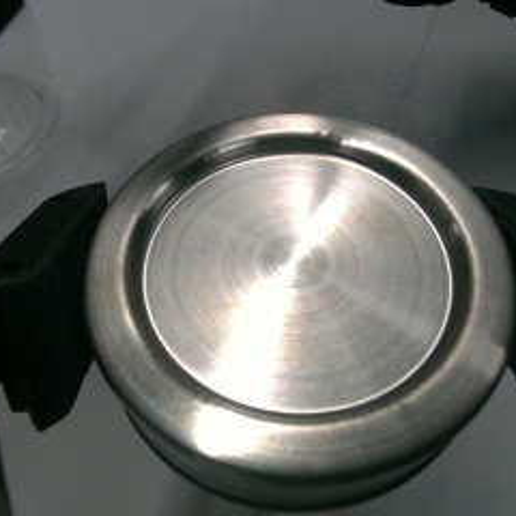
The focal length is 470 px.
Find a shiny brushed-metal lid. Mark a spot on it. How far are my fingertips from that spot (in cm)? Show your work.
Where the fingertips would meet: at (278, 238), depth ≈ 10.8 cm
Shiny brushed-metal lid: at (299, 276), depth ≈ 8.1 cm
Forward = object depth - fingertip depth = 8.1 - 10.8 = -2.7 cm
Right of the fingertips ≈ 0.3 cm
Down from the fingertips ≈ 0.8 cm
Total distance = √(forward² + right² + down²) = √((-2.7)² + 0.3² + 0.8²) = 2.8 cm
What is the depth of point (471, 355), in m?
0.07
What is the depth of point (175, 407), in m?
0.07
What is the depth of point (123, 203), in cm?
8.8
